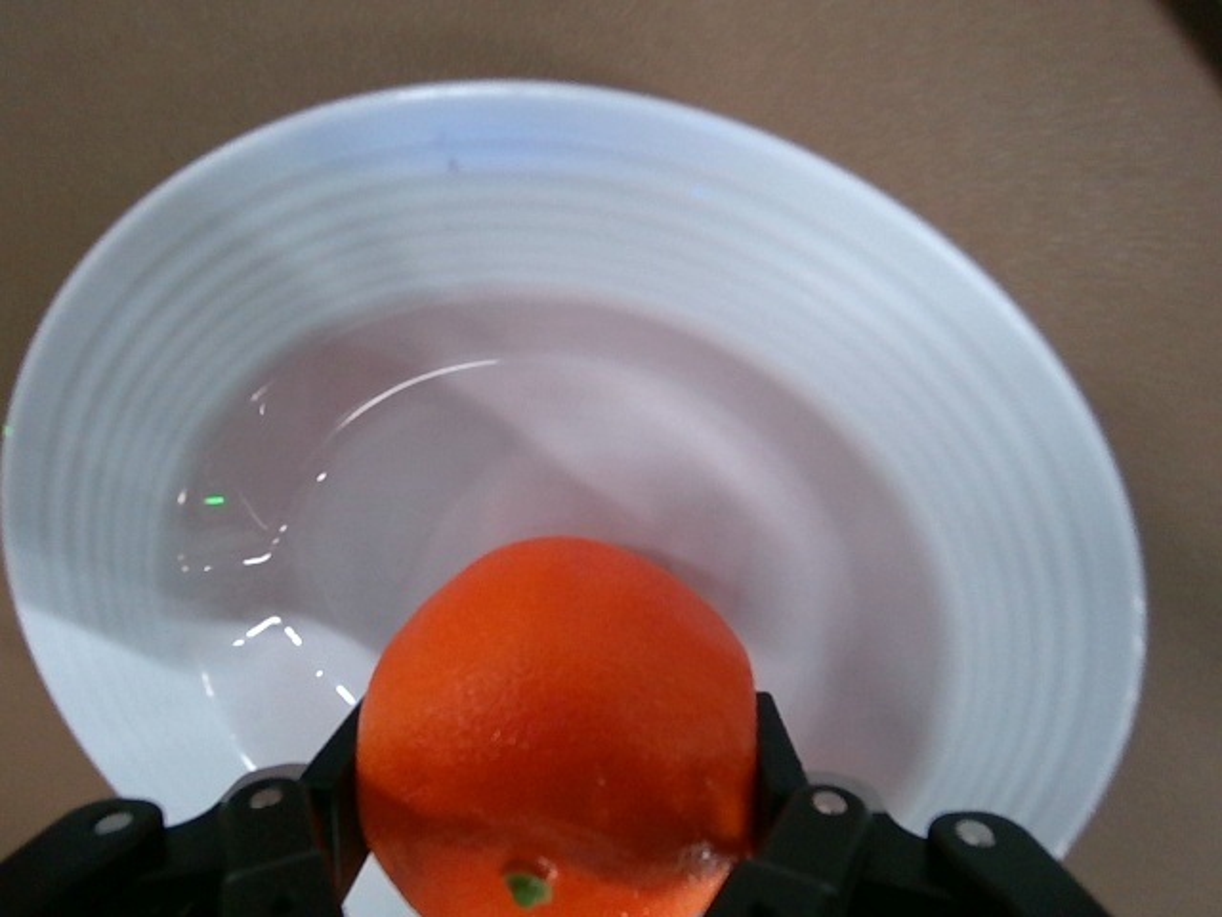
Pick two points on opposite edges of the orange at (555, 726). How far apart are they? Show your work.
True size ≈ 6.6 cm
Edge pixels: (359, 726), (755, 726)
Apparent size = 755 - 359 = 396 px
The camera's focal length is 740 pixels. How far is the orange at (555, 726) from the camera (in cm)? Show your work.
Depth = focal length * true size / apparent size = 740 * 6.6 / 396 = 12.3 cm
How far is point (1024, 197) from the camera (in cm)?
12.5
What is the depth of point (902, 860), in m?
0.10
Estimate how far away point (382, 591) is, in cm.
17.4
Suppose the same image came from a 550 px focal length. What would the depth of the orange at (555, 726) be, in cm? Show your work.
Depth = focal length * true size / apparent size = 550 * 6.6 / 396 = 9.2 cm
